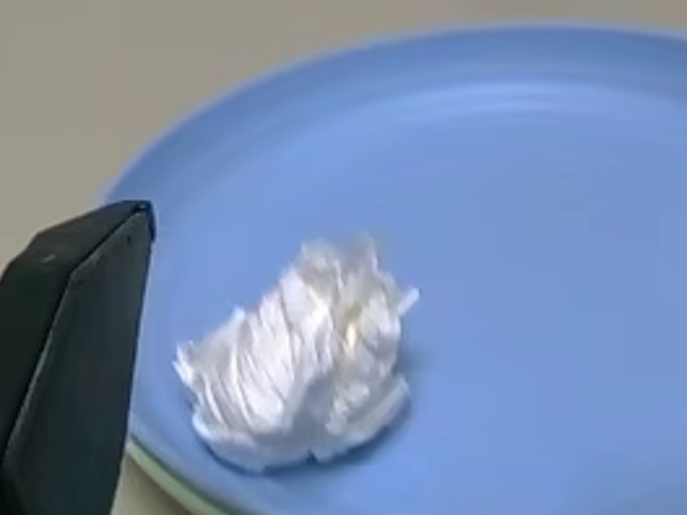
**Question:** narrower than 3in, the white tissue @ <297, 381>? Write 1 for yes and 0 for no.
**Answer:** 1

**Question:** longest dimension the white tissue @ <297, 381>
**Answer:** Roughly 4.4cm at its longest.

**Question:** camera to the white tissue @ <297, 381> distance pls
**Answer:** Somewhere near 17.7cm.

